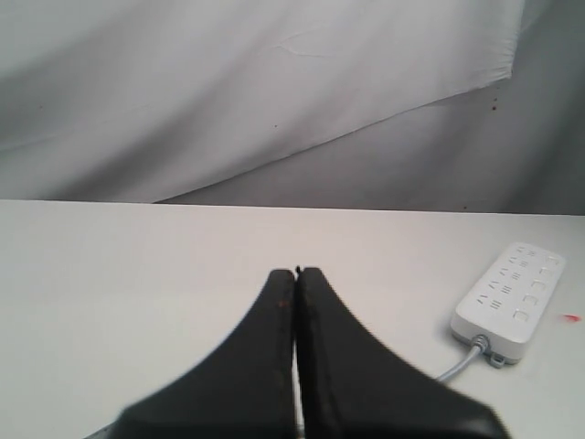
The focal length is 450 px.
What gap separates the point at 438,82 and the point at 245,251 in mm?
756

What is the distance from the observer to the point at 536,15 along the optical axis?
3.648 feet

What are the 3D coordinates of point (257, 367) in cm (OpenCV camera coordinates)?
(-0.5, 2.6, 7.0)

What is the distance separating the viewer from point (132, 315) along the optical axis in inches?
18.96

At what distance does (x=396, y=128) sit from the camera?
3.812ft

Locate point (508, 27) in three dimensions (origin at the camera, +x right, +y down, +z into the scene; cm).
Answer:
(52.8, -41.6, 110.3)

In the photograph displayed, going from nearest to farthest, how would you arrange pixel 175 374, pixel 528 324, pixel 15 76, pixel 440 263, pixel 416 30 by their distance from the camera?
1. pixel 175 374
2. pixel 528 324
3. pixel 440 263
4. pixel 15 76
5. pixel 416 30

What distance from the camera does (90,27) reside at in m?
0.914

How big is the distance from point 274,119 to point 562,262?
0.661 metres

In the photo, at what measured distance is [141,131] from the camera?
100.5 centimetres

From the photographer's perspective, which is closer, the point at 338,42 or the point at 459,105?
the point at 338,42

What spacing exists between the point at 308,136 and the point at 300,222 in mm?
419

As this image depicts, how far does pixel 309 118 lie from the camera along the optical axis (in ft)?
3.562

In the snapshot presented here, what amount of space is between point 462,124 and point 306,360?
121.6 centimetres

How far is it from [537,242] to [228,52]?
0.709m

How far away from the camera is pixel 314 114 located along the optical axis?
1.087 m

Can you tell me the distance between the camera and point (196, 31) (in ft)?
3.136

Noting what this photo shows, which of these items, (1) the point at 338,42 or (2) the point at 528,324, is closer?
(2) the point at 528,324

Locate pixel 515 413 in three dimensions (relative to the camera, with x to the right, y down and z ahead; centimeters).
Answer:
(19.8, 18.9, 40.1)

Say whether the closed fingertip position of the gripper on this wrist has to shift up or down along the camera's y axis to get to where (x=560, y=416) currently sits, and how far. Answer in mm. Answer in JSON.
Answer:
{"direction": "down", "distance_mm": 160}

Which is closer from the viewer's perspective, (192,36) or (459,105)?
(192,36)

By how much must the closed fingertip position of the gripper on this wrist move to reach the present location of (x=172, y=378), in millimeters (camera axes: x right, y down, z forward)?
(-108, 128, 287)

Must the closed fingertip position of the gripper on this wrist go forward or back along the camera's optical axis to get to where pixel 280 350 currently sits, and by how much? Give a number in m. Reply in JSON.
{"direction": "back", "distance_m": 0.044}

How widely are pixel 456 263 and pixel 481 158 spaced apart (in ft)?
2.251

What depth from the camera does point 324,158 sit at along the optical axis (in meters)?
1.143

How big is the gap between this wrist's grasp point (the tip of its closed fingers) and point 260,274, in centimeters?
46.3

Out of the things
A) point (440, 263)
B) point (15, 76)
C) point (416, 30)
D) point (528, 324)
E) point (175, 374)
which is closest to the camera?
point (175, 374)
